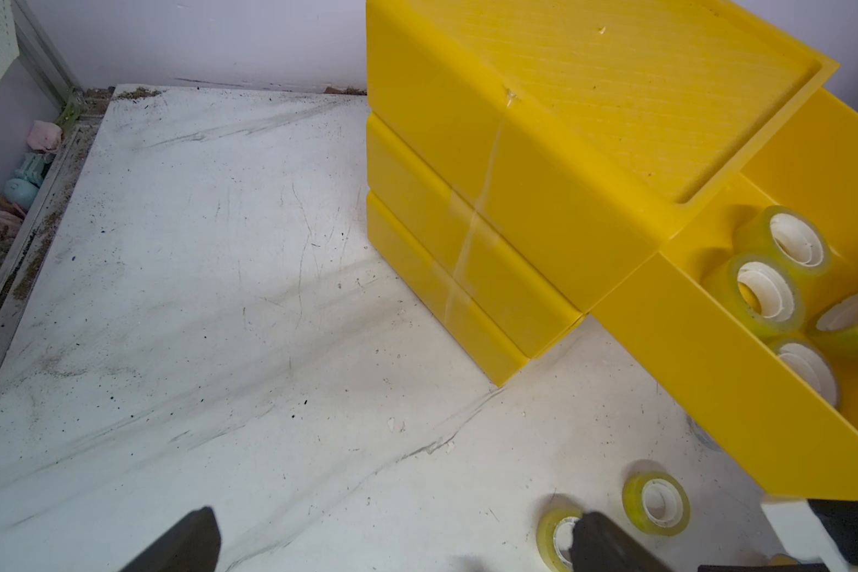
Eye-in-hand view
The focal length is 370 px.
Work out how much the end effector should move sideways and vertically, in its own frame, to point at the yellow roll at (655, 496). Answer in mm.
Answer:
The alignment correction needed for the yellow roll at (655, 496) in gripper coordinates is 225 millimetres to the right and 185 millimetres down.
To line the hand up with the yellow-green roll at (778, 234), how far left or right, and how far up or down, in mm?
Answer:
Move 246 millimetres to the right and 28 millimetres up to align with the yellow-green roll at (778, 234).
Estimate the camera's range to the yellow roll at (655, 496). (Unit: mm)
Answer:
Approximately 324 millimetres.
